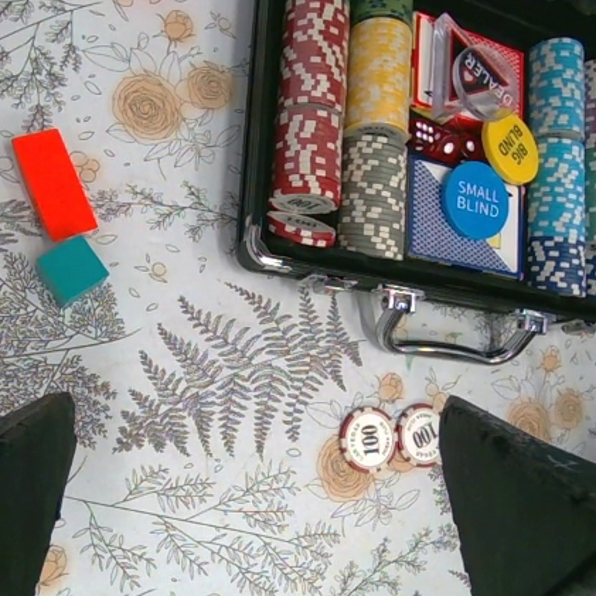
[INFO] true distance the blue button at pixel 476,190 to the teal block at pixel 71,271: 251 mm
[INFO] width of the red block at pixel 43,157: 25 mm
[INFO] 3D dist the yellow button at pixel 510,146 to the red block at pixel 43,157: 288 mm
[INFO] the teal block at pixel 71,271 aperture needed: 27 mm
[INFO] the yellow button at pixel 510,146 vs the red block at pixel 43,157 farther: the yellow button
